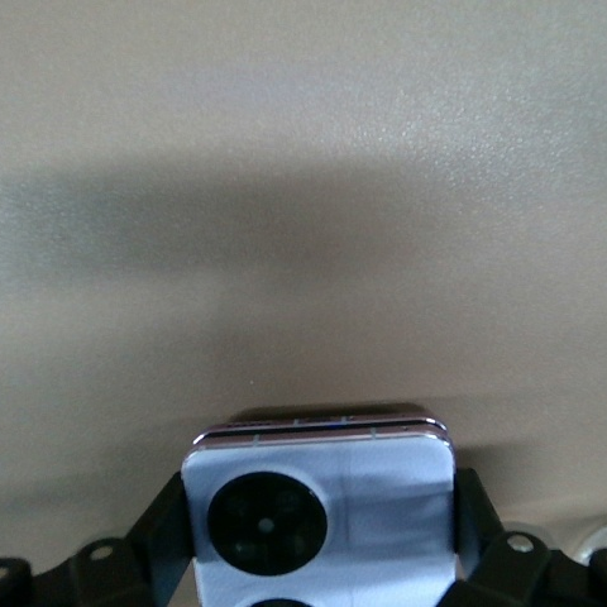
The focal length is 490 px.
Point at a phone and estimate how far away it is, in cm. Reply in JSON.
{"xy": [320, 511], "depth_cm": 13.4}
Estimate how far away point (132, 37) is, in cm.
12.2
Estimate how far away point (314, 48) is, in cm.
12.3
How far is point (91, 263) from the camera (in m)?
0.134
